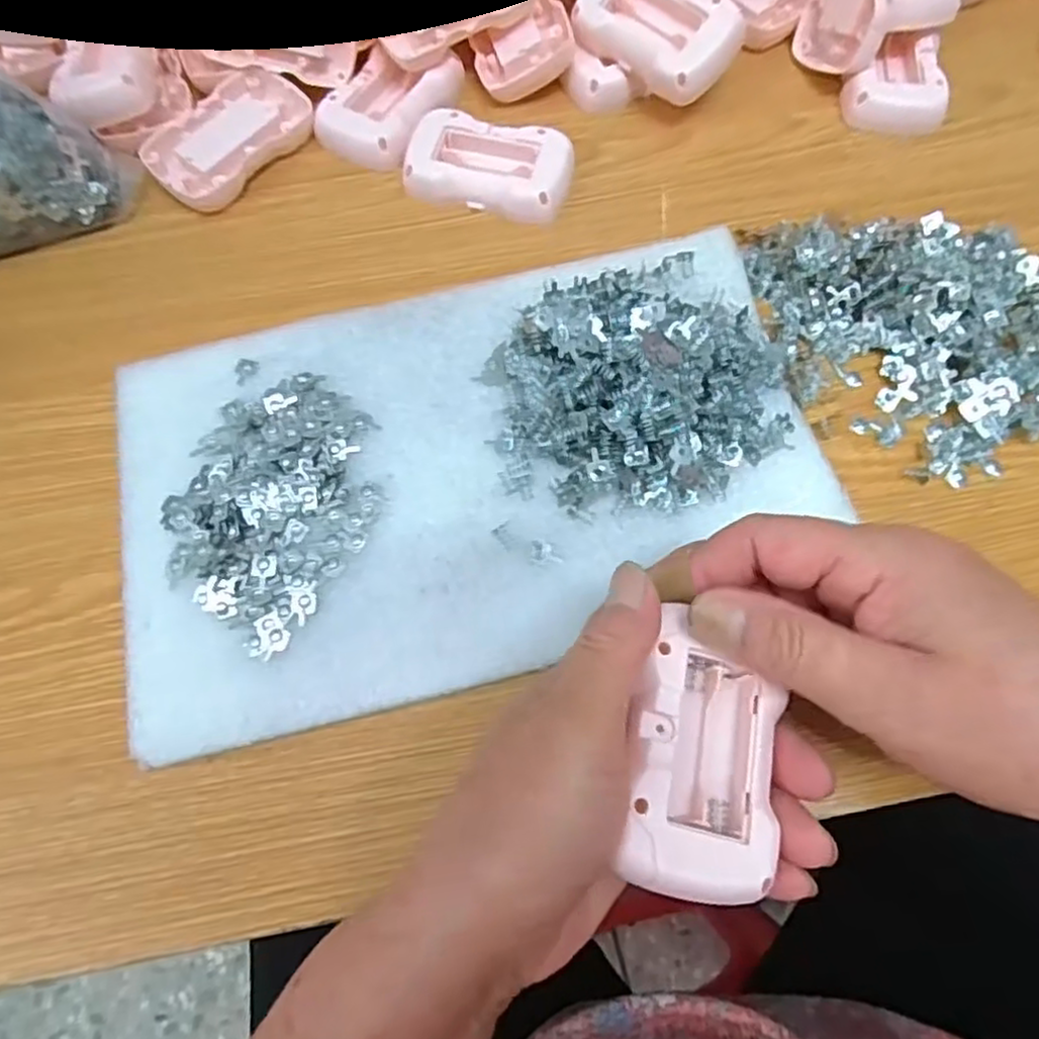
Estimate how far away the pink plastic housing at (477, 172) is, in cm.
37.3
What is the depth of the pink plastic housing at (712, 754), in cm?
22.0
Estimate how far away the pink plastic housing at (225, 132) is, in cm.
38.5
